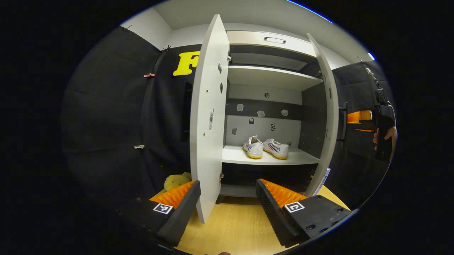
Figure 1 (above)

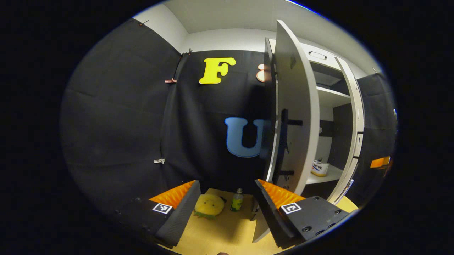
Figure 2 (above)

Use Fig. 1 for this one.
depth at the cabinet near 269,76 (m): 0.50
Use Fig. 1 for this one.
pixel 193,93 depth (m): 0.19
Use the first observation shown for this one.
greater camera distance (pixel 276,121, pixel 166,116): pixel 166,116
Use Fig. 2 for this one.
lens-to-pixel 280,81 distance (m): 0.32
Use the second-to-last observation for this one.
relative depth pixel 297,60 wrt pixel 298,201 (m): 0.39
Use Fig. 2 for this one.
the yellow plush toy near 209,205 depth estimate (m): 0.47
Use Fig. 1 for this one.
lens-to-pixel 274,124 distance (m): 0.68
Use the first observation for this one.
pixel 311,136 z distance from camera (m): 0.50
